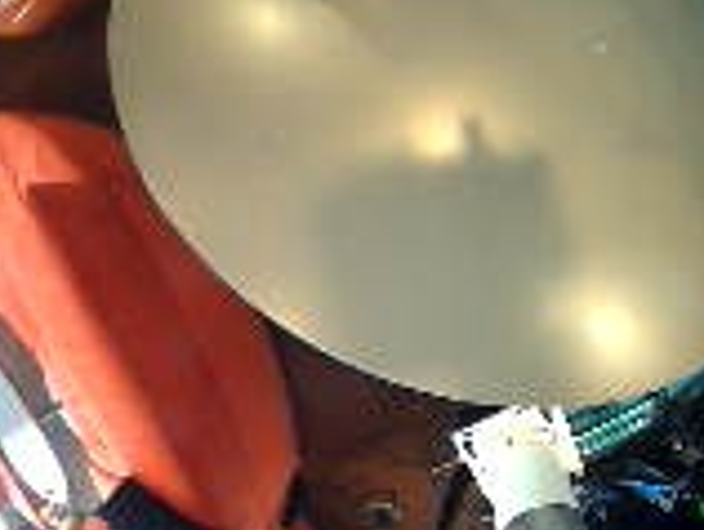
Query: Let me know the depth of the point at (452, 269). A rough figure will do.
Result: That's 0.28 m.
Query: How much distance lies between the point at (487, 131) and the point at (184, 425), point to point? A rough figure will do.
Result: They're about 0.75 m apart.
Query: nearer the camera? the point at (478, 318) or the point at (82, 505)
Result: The point at (478, 318) is in front.
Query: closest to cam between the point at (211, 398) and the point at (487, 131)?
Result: The point at (487, 131) is nearer the lens.
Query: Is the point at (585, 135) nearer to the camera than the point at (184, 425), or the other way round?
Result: The point at (585, 135) is closest.
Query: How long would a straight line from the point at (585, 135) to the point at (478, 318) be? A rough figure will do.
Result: roughly 0.18 m
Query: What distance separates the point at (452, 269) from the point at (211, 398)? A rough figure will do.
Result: Somewhere around 0.71 m.
